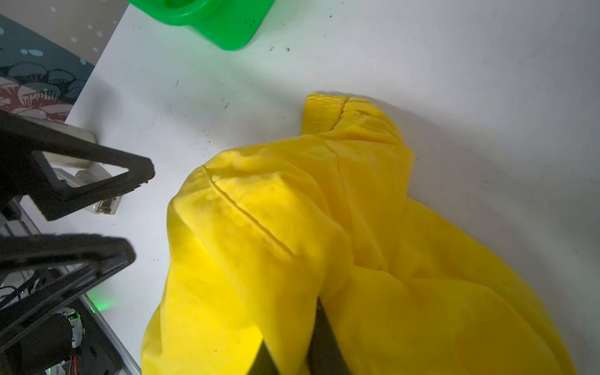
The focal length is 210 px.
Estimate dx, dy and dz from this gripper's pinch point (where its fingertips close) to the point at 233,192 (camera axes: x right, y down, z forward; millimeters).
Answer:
(-29, -47, 1)

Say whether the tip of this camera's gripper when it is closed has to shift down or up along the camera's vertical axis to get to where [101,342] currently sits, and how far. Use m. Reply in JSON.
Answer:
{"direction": "down", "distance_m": 0.157}

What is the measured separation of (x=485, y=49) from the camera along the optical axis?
219 mm

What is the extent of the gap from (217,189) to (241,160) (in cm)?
2.0

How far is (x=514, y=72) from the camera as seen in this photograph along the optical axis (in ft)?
0.691

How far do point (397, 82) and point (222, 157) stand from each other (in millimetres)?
217

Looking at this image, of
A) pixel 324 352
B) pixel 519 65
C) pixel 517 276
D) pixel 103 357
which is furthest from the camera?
pixel 103 357

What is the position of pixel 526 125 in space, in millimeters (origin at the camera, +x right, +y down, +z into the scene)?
(220, -53, 203)

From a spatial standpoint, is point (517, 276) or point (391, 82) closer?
point (517, 276)

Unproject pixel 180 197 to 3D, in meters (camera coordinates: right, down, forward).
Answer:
(-0.060, 0.006, 0.106)

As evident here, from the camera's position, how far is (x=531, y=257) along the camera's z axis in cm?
19.2

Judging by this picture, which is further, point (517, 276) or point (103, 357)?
point (103, 357)

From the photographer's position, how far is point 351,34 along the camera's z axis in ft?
0.848

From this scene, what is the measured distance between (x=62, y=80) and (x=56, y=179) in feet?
1.392

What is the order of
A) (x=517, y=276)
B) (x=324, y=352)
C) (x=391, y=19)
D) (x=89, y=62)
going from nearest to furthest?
(x=324, y=352)
(x=517, y=276)
(x=391, y=19)
(x=89, y=62)

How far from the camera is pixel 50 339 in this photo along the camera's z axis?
10.69 inches

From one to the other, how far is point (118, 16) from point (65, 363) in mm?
564

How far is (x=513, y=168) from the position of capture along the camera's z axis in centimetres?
20.2

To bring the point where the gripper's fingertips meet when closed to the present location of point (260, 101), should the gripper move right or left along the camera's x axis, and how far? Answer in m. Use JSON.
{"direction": "left", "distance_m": 0.051}

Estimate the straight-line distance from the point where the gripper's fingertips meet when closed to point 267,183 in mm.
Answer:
52

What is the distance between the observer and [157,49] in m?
0.342

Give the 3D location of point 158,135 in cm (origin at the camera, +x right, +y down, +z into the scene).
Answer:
(-21.4, -7.0, 32.1)

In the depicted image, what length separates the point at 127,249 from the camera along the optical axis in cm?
9.7

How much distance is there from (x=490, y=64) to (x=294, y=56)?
0.706ft

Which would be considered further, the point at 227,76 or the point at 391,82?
the point at 227,76

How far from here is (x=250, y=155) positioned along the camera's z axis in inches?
4.39

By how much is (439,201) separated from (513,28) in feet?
0.597
